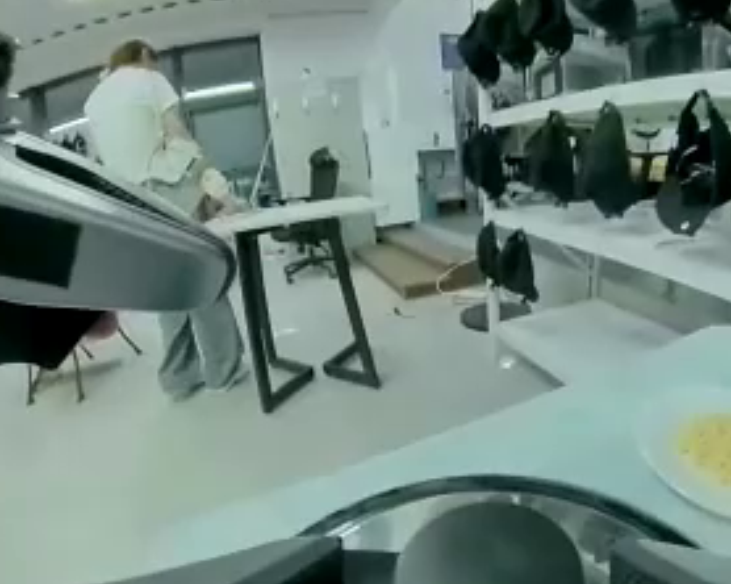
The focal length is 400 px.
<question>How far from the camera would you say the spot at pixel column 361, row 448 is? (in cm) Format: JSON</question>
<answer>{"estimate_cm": 130}</answer>
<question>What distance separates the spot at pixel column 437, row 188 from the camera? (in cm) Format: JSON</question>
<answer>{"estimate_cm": 441}</answer>
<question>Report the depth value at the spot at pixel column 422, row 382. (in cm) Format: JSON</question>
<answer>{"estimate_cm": 165}</answer>
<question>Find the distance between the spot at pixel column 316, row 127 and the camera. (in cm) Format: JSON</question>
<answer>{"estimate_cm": 393}</answer>
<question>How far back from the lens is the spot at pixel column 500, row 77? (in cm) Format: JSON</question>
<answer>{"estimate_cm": 137}</answer>
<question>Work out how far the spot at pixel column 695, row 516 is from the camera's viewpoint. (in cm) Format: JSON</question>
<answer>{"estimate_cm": 16}</answer>
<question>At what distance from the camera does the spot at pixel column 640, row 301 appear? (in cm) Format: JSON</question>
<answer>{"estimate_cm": 149}</answer>
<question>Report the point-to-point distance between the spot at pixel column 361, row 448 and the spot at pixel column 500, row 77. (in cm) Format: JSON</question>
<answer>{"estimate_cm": 145}</answer>
